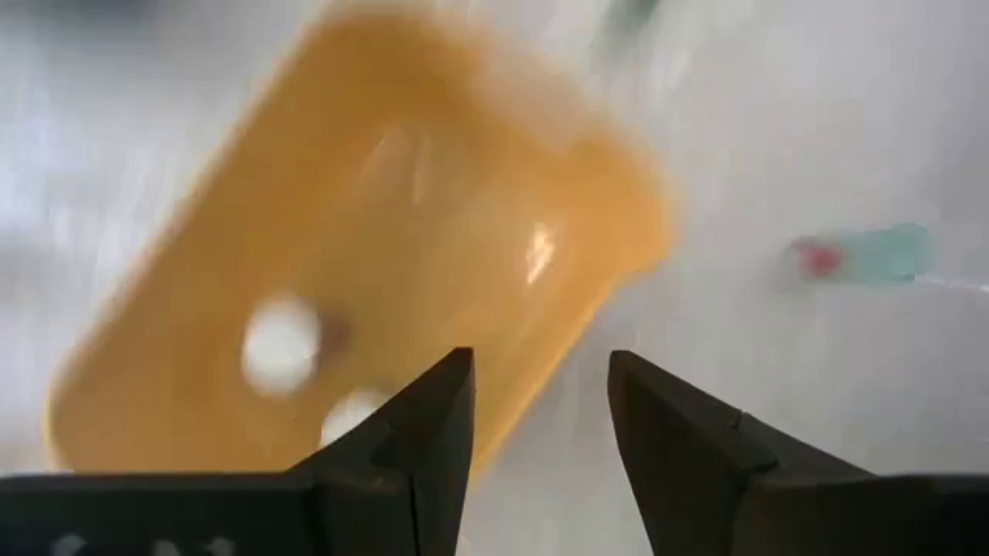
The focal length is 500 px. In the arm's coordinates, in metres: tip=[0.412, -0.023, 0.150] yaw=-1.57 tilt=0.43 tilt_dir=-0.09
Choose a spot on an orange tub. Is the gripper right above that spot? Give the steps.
Orange tub: at (465, 218)
Going straight down, the gripper lands at: (510, 345)
Gap right in the image ≈ -0.021 m
Gap up in the image ≈ 0.062 m
Image right, in the arm's axes = (cos(yaw), sin(yaw)) = (cos(-1.57), sin(-1.57)) = (0.001, -1.000)
Image up, in the arm's axes = (-sin(yaw), cos(yaw)) = (1.000, 0.001)
Move = gap right · image right + gap up · image up = -0.021 · (0.001, -1.000) + 0.062 · (1.000, 0.001) = (0.062, 0.021) m
New position = tip + move = (0.412, -0.023) + (0.062, 0.021) = (0.474, -0.002) m
Distance to move = √(0.062² + 0.021²) = 0.065 m
Lined up (within 0.02 m)? 0.065 ≥ 0.02, so no
